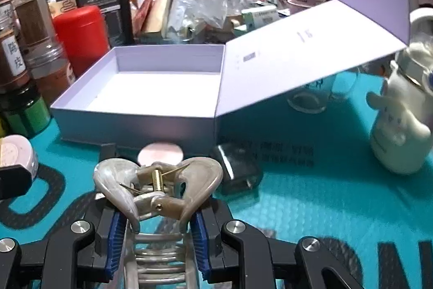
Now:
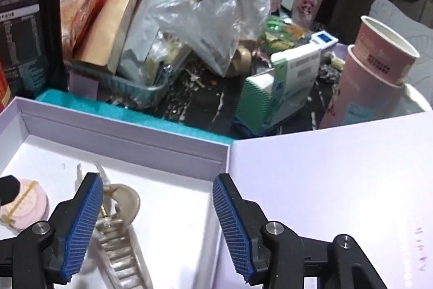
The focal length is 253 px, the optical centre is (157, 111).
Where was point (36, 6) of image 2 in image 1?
[118, 6]
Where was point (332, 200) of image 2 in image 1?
[266, 38]
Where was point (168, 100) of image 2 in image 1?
hidden
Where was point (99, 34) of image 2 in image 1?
[153, 18]
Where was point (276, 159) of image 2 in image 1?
[243, 39]
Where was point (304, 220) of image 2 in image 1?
[254, 46]
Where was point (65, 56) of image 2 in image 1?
[134, 35]
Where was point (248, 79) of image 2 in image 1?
[235, 28]
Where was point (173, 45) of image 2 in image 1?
[193, 20]
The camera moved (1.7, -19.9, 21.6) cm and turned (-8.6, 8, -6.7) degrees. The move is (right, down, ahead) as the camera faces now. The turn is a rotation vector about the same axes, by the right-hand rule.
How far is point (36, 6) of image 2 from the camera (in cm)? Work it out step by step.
In image 1: (118, 6)
Lens distortion: too large to triangulate
Estimated depth ≈ 25.0 cm
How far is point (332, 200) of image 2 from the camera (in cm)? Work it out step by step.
In image 1: (266, 38)
Lens distortion: too large to triangulate
Estimated depth ≈ 12.5 cm
